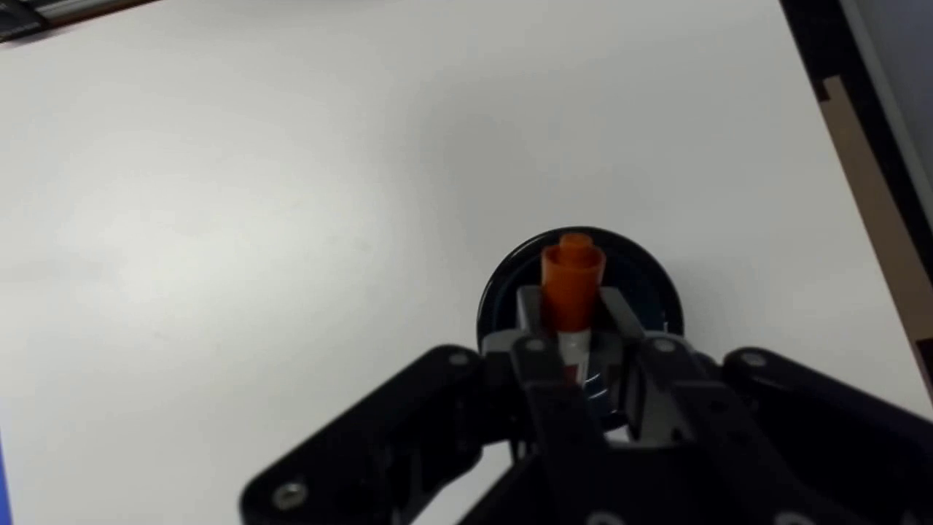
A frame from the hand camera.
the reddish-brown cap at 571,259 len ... 3 cm
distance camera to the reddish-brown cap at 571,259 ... 16 cm
